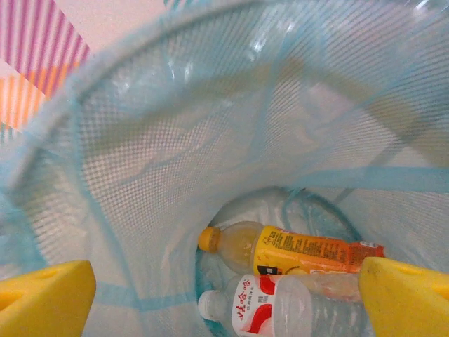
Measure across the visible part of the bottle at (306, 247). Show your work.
True size ≈ 20.4 cm
Edge pixels: (199, 247), (382, 247)
Size in the image = 382 − 199 = 183 px
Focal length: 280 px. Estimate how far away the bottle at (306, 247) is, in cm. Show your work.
Depth = focal length × true size / size in the image = 280 × 20.4 / 183 = 31.2 cm
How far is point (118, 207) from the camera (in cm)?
15.8
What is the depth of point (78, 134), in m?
0.12
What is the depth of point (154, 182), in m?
0.19
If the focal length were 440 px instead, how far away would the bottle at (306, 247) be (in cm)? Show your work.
Depth = focal length × true size / size in the image = 440 × 20.4 / 183 = 49.0 cm
